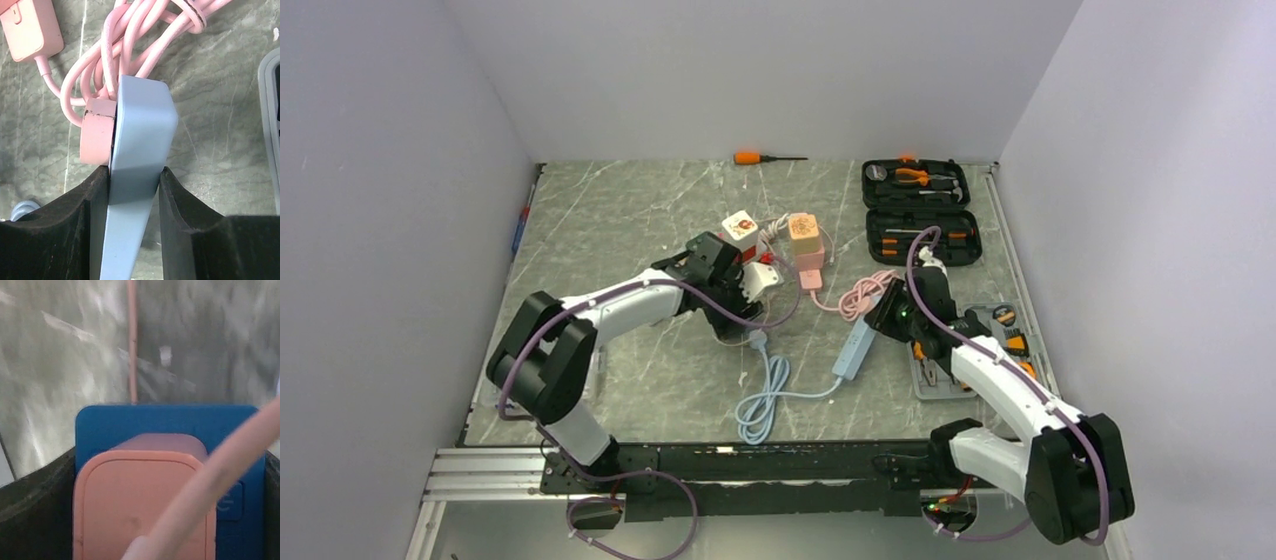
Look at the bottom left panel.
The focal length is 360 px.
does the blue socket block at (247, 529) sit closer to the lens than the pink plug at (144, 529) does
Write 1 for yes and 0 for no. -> 0
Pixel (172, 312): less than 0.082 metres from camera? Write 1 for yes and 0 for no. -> 0
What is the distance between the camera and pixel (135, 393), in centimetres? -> 18.4 centimetres.
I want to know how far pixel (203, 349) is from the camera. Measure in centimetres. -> 16.9 centimetres.
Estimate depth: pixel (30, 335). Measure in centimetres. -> 18.5 centimetres.
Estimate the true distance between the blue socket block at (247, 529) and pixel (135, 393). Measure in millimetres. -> 96 millimetres.
